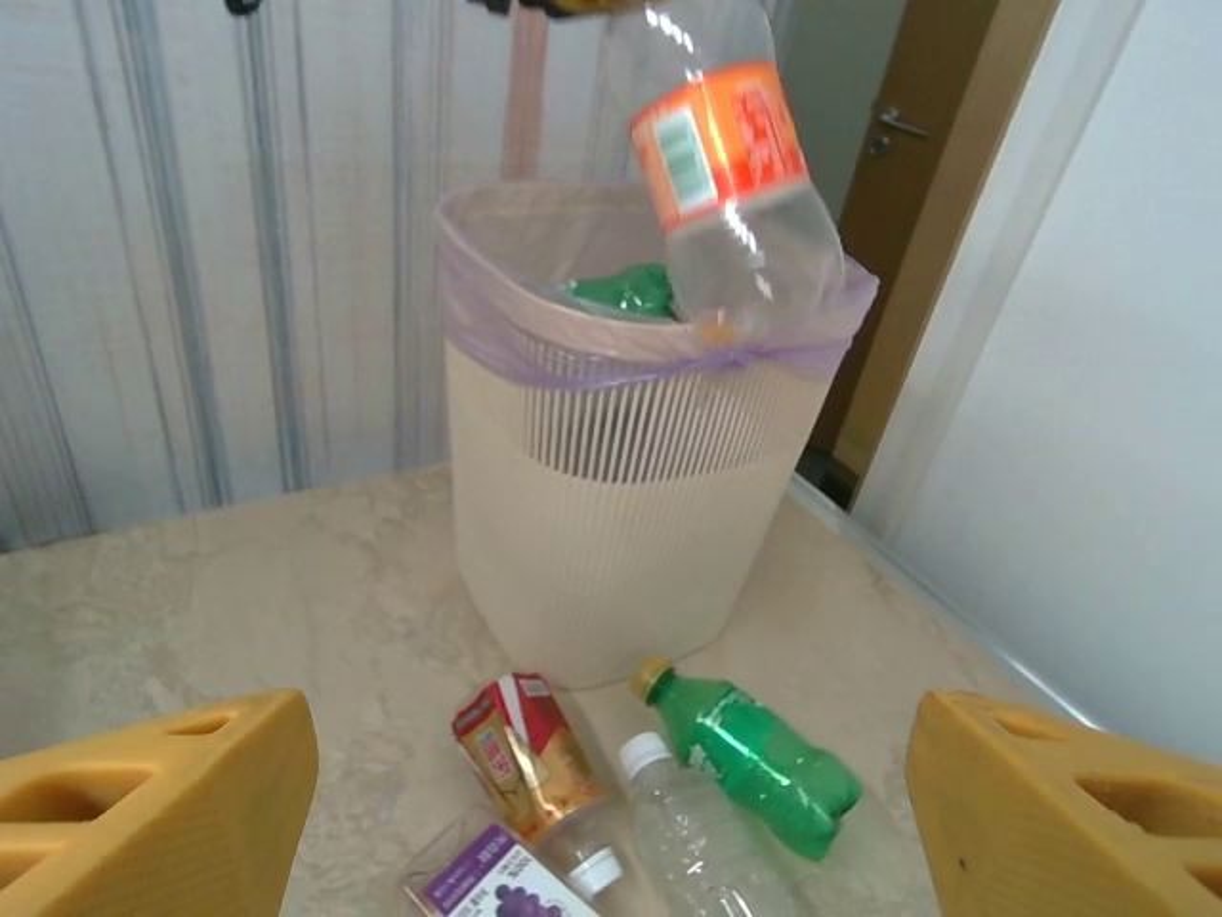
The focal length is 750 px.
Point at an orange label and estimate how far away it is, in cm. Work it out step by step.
Location: (715, 144)
Opposite edges: (645, 169), (789, 114)
Apparent size = √((789 - 645)² + (169 - 114)²) = 154 px
True size ≈ 5.3 cm
Distance from the camera = focal length · true size / apparent size = 750 · 5.3 / 154 = 25.8 cm
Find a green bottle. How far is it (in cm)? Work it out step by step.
Location: (795, 784)
Opposite edges: (645, 665), (839, 824)
Apparent size = √((839 - 645)² + (824 - 665)²) = 251 px
True size ≈ 15.3 cm
Distance from the camera = focal length · true size / apparent size = 750 · 15.3 / 251 = 45.7 cm
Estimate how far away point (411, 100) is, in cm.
63.1
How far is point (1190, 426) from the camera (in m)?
0.569
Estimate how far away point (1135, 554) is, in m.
0.620
